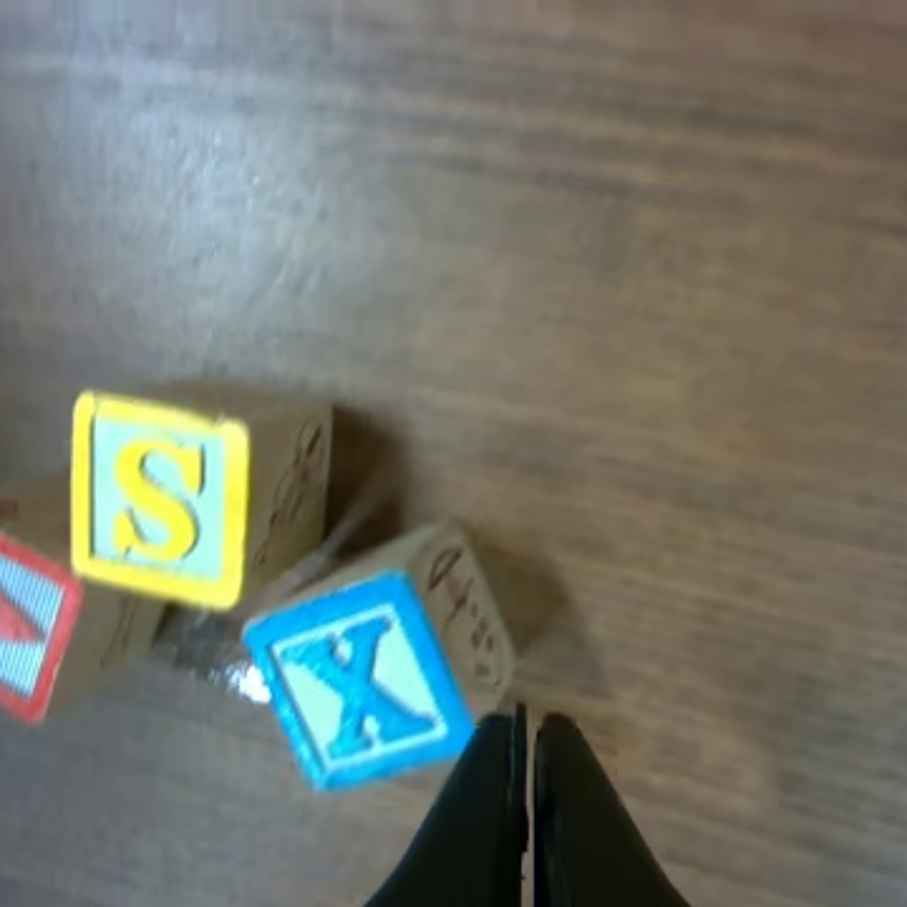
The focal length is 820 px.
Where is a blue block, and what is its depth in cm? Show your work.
Position in the image: (371, 709)
Opposite edges: (323, 595), (397, 771)
Span in pixels = sqrt((397 - 323)^2 + (771 - 595)^2) = 191 px
Physical span: about 3.0 cm
Depth = focal length * physical span / span in pixels = 820 * 3.0 / 191 = 12.9 cm
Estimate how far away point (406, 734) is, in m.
0.12
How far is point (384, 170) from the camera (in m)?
0.14
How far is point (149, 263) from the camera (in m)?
0.15
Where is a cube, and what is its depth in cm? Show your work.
Position in the image: (197, 457)
Opposite edges: (73, 482), (323, 506)
Span in pixels = sqrt((323 - 73)^2 + (506 - 482)^2) = 251 px
Physical span: about 3.9 cm
Depth = focal length * physical span / span in pixels = 820 * 3.9 / 251 = 12.7 cm
